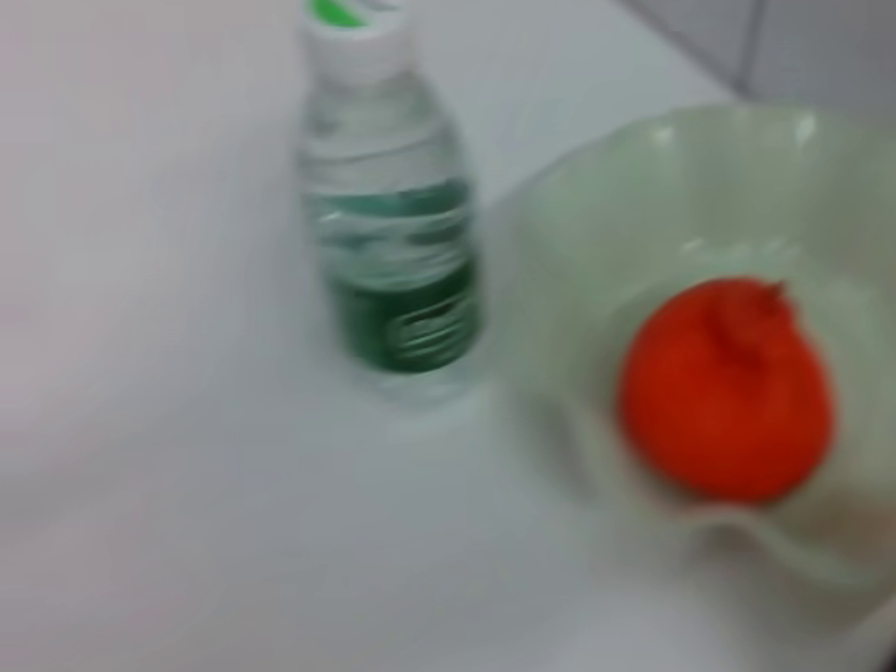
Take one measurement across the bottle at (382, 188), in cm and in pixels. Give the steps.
Real size ≈ 5.4 cm
Opposite edges: (304, 207), (467, 169)
Size in pixels = sqrt((467 - 304)^2 + (207 - 169)^2) = 167 px
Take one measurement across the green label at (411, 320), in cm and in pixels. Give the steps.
Real size ≈ 5.0 cm
Opposite edges: (343, 330), (477, 311)
Size in pixels = sqrt((477 - 343)^2 + (330 - 311)^2) = 135 px
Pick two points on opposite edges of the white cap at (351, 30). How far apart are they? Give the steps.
Real size ≈ 2.9 cm
Opposite edges: (303, 30), (411, 30)
Size in pixels = 411 - 303 = 108 px
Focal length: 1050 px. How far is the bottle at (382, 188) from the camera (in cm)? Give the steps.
Distance = focal length * real size / size in pixels = 1050 * 5.4 / 167 = 34.0 cm
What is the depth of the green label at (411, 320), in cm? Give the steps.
Distance = focal length * real size / size in pixels = 1050 * 5.0 / 135 = 38.9 cm
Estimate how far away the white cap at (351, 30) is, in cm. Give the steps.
Distance = focal length * real size / size in pixels = 1050 * 2.9 / 108 = 28.2 cm
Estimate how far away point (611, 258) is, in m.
0.45
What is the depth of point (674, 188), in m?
0.46
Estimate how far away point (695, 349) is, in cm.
38.1
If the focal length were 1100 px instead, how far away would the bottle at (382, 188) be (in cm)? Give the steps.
Distance = focal length * real size / size in pixels = 1100 * 5.4 / 167 = 35.6 cm
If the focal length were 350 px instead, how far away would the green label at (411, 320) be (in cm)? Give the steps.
Distance = focal length * real size / size in pixels = 350 * 5.0 / 135 = 13.0 cm
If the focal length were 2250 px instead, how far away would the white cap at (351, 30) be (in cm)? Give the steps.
Distance = focal length * real size / size in pixels = 2250 * 2.9 / 108 = 60.4 cm
